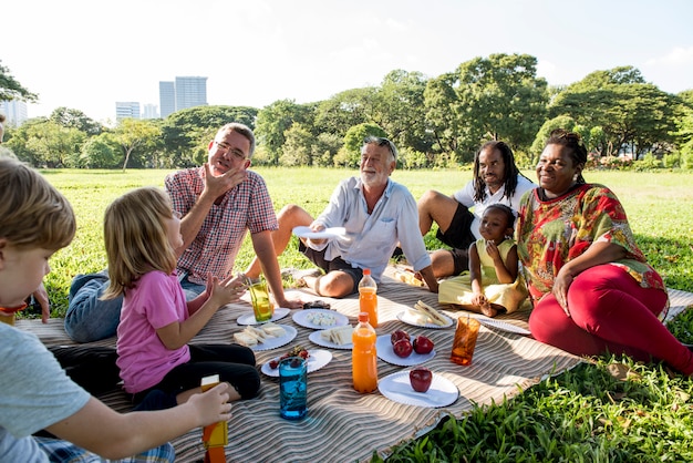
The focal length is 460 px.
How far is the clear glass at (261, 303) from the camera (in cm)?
324.8
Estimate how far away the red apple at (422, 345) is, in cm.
292.8
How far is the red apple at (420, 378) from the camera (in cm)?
246.1
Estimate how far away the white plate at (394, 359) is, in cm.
290.6
